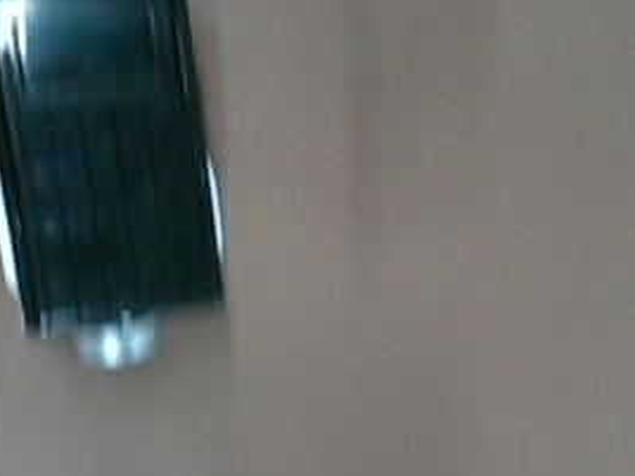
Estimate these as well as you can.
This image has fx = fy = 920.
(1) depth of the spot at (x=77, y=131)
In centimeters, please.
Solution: 20.1
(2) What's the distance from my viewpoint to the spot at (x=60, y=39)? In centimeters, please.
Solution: 19.6
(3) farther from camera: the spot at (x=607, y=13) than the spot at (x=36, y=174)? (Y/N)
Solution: Y.
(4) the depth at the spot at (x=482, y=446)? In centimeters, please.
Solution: 27.1
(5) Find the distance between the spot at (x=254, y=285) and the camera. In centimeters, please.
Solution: 24.8
